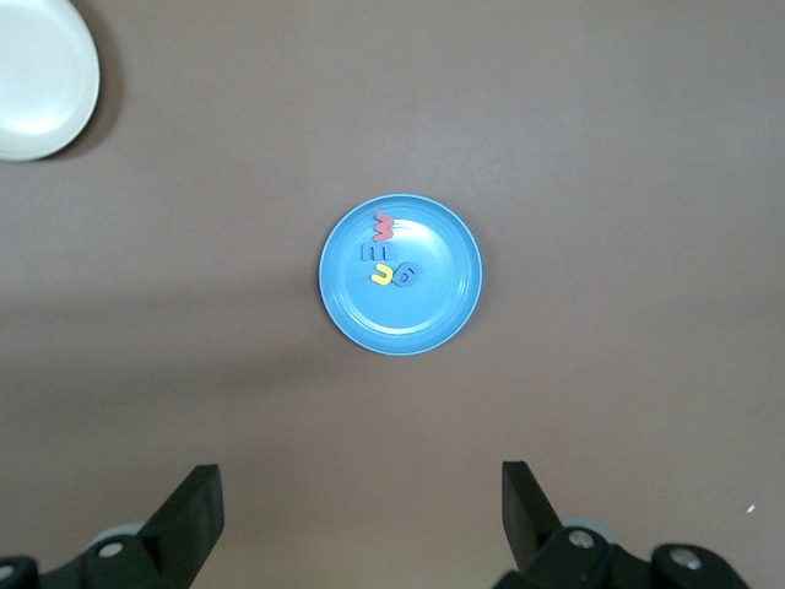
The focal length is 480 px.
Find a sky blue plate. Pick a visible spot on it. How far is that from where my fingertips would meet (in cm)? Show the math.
Where the fingertips would meet: pixel (364, 469), depth ≈ 16.4 cm
Sky blue plate: pixel (429, 313), depth ≈ 60.2 cm
Ahead = object depth - fingertip depth = 60.2 - 16.4 = 43.8 cm
Right of the fingertips ≈ 5.5 cm
Down from the fingertips ≈ -3.8 cm
Distance = sqrt(ahead^2 + right^2 + down^2) = sqrt(43.8^2 + 5.5^2 + (-3.8)^2) = 44.3 cm
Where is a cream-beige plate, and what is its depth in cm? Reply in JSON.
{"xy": [37, 74], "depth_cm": 53.5}
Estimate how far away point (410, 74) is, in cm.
56.0
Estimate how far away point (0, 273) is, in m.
0.57
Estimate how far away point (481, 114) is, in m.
0.57
